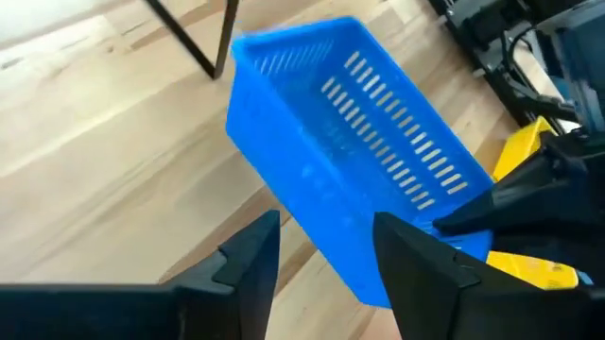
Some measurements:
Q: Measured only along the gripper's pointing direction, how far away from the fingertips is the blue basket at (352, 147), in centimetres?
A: roughly 17.9 centimetres
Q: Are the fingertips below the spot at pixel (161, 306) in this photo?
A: no
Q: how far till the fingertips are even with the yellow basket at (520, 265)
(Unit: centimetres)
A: roughly 21.9 centimetres
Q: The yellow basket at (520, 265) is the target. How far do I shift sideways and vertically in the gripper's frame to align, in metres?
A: 0.257 metres to the right, 0.182 metres down
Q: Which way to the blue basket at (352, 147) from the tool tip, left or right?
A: right
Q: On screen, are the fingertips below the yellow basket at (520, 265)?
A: no
